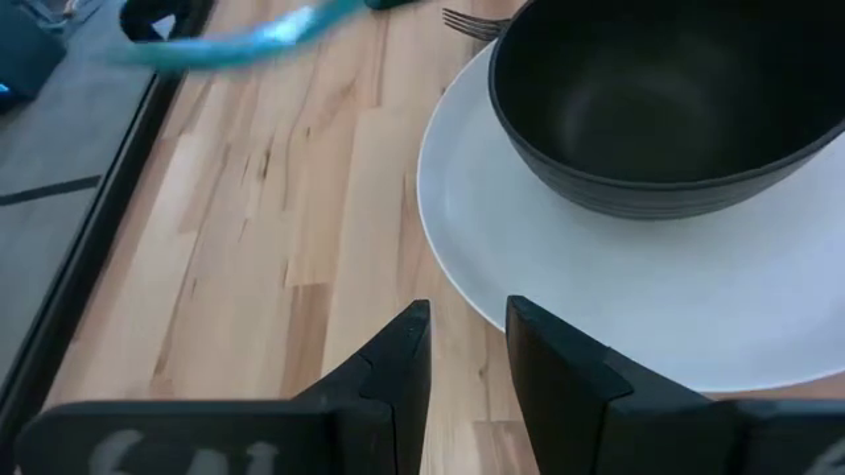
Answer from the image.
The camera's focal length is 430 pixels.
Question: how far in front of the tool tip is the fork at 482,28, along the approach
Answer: about 0.288 m

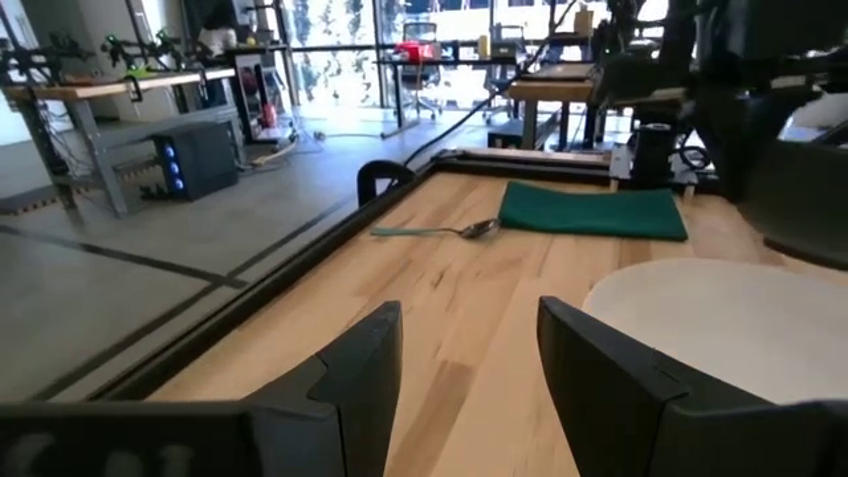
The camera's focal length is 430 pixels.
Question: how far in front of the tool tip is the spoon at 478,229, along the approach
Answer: about 0.426 m

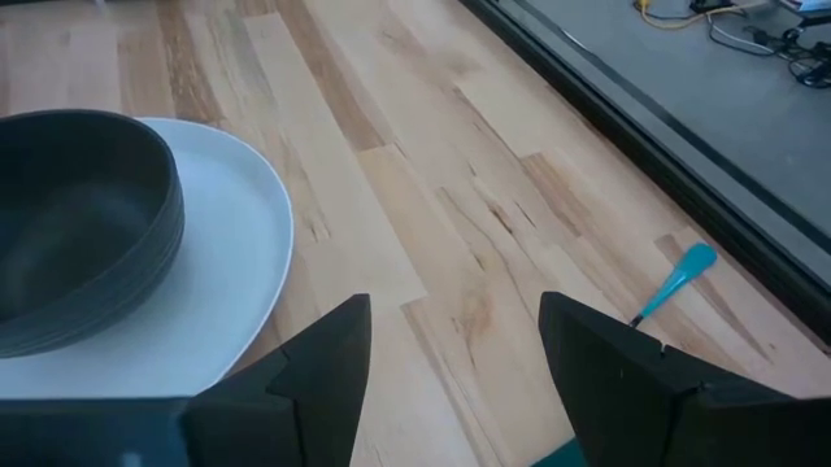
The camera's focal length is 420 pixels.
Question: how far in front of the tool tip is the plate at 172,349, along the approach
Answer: about 0.112 m

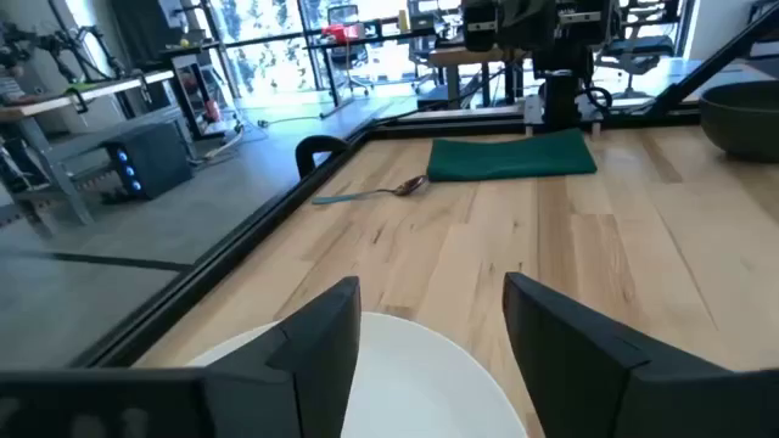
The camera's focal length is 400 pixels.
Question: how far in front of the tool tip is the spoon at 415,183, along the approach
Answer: about 0.440 m

